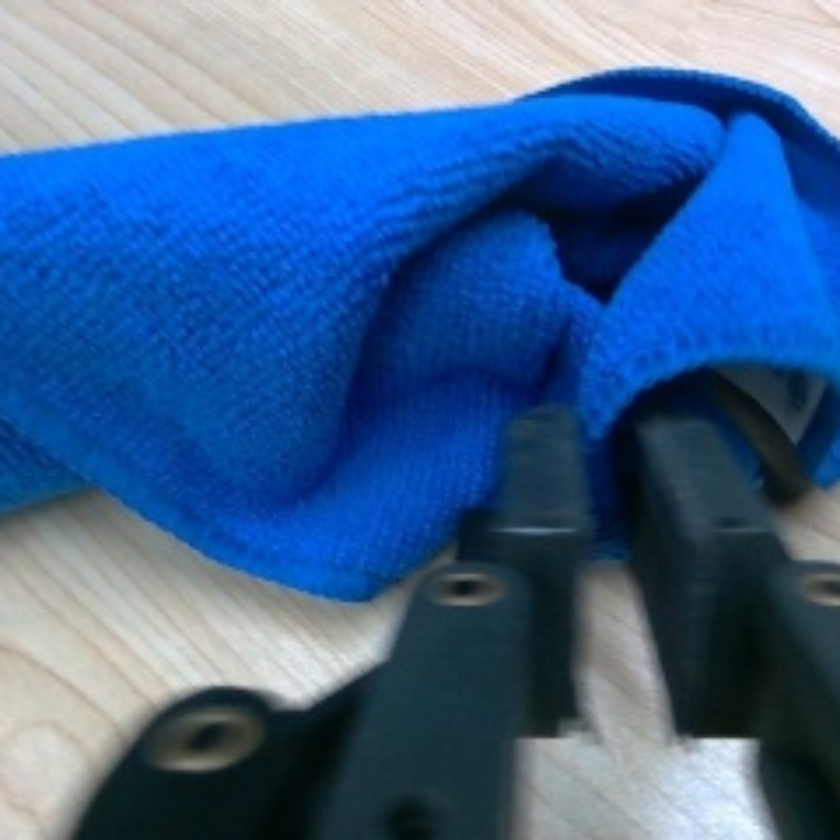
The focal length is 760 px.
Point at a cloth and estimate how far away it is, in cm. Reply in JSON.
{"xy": [327, 334], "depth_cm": 9.4}
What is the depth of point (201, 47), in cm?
23.7
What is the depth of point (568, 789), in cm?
11.9
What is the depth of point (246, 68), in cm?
23.1
